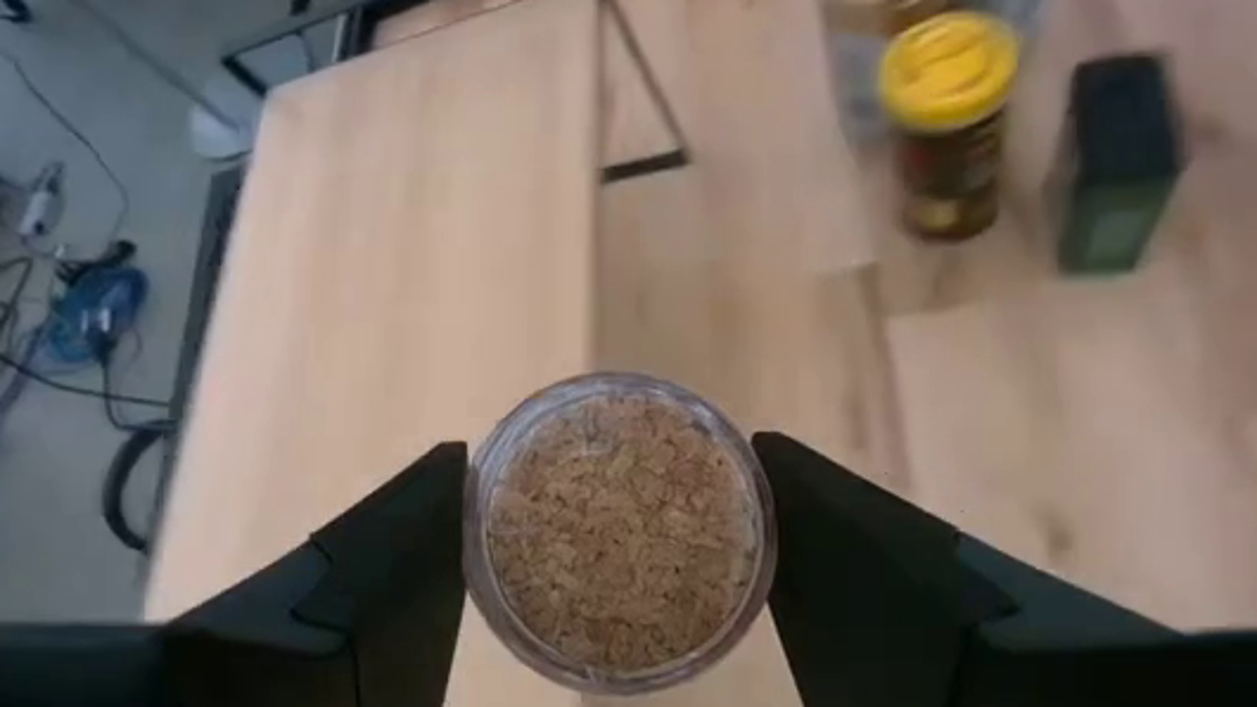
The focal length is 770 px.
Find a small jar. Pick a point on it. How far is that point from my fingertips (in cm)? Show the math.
Where the fingertips would meet: pixel (620, 474), depth: about 11.0 cm
Small jar: pixel (952, 60), depth: about 29.8 cm
Ahead = object depth - fingertip depth = 29.8 - 11.0 = 18.8 cm
Right of the fingertips: about 14.8 cm
Down from the fingertips: about -12.8 cm
Distance = sqrt(ahead^2 + right^2 + down^2) = sqrt(18.8^2 + 14.8^2 + (-12.8)^2) = 27.1 cm
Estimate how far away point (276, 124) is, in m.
0.408
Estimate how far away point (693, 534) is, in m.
0.087
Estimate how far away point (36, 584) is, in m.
1.628
